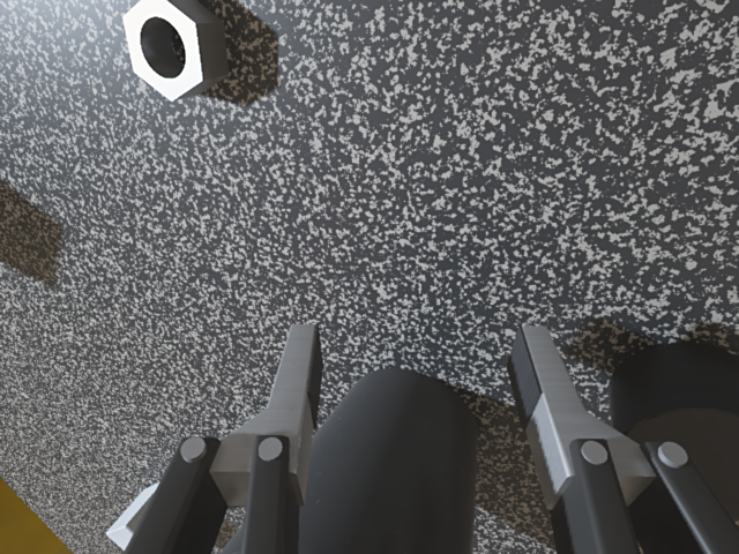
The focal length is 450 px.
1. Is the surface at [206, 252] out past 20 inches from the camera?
No
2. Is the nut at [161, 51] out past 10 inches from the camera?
No
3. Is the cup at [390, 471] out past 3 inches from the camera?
Yes
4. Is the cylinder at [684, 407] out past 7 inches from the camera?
No
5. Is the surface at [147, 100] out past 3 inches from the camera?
Yes
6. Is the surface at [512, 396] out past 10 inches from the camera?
No
